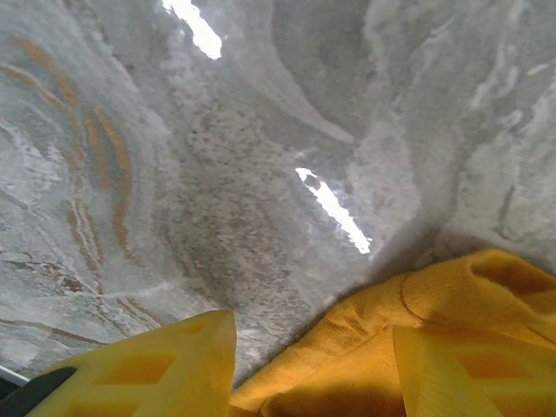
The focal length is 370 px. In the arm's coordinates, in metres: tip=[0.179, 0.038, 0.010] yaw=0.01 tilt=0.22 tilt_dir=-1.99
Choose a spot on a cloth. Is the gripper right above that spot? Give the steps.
Cloth: pixel (337, 371)
Where the gripper would land: (313, 329)
Gap right in the picture ≈ 0.008 m
Gap up in the picture ≈ -0.021 m
Picture right, in the arm's axes = (cos(yaw), sin(yaw)) = (cos(0.01), sin(0.01)) = (1.000, 0.010)
Picture up, in the arm's axes = (-sin(yaw), cos(yaw)) = (-0.010, 1.000)
Move = gap right × picture right + gap up × picture up = 0.008 × (1.000, 0.010) + (-0.021) × (-0.010, 1.000) = (0.008, -0.021) m
Target = tip + move = (0.179, 0.038) + (0.008, -0.021) = (0.187, 0.017) m
Distance to move = √(0.008² + (-0.021)²) = 0.022 m
Lined up (within 0.02 m)? 0.022 ≥ 0.02, so no
